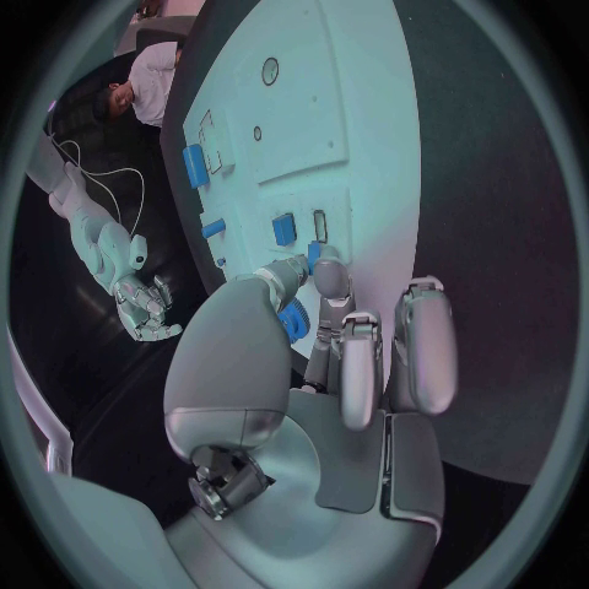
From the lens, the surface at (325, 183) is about 0.123 meters away.
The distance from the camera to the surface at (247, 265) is 0.263 meters.
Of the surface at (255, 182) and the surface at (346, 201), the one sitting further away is the surface at (255, 182).
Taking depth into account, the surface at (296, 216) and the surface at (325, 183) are 0.039 meters apart.
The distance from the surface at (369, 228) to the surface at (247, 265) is 0.201 meters.
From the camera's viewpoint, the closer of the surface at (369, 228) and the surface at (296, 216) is the surface at (369, 228).
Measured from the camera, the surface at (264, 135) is 0.128 meters away.
